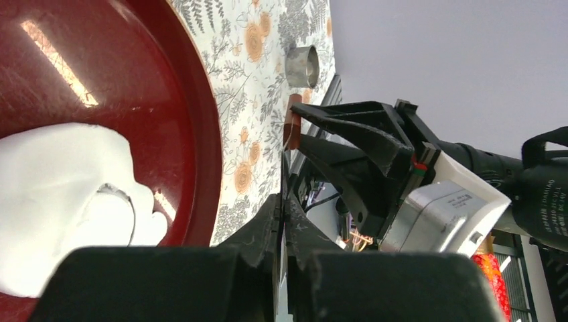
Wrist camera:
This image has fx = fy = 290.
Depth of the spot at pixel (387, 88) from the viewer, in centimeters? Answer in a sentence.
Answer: The spot at pixel (387, 88) appears at a camera distance of 77.5 centimeters.
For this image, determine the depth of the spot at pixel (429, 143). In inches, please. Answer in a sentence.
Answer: The spot at pixel (429, 143) is at a depth of 7.1 inches.
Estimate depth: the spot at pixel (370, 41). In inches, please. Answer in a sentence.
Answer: The range from the camera to the spot at pixel (370, 41) is 27.3 inches.
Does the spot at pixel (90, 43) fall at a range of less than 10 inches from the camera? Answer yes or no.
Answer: yes
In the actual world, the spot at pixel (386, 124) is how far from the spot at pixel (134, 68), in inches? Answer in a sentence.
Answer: The straight-line distance between the spot at pixel (386, 124) and the spot at pixel (134, 68) is 7.5 inches.
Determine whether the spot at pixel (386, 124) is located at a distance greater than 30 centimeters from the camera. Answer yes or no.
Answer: no
